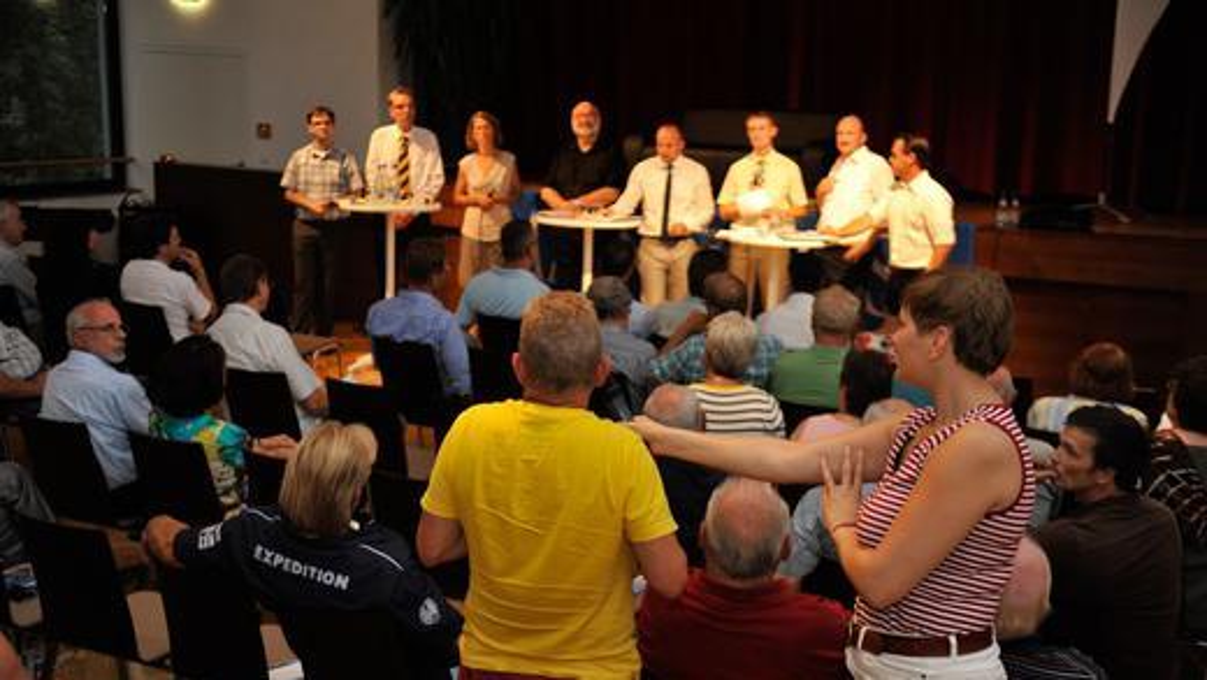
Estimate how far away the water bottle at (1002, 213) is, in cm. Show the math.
Endpoints: (1003, 194), (1002, 228)
Real size ≈ 23.0 cm
Apparent size = √((1003 - 1002)² + (228 - 194)²) = 34 px
Focal length ≈ 1400 px
Distance from the camera = focal length × real size / apparent size = 1400 × 23.0 / 34 = 947.1 cm
